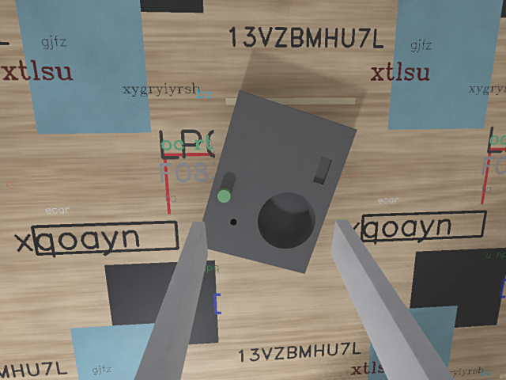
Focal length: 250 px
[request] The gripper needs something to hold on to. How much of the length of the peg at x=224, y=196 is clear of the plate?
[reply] 0.3in
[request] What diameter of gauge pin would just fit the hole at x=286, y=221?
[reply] 1.9in
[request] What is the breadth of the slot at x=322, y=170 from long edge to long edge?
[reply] 0.4in
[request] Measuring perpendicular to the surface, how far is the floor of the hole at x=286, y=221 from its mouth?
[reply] 0.8in
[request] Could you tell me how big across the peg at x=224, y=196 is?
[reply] 0.4in
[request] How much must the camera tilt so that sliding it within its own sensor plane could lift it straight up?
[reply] 79°
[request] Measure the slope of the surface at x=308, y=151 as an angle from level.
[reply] 0°
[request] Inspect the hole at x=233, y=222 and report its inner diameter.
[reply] 0.2in
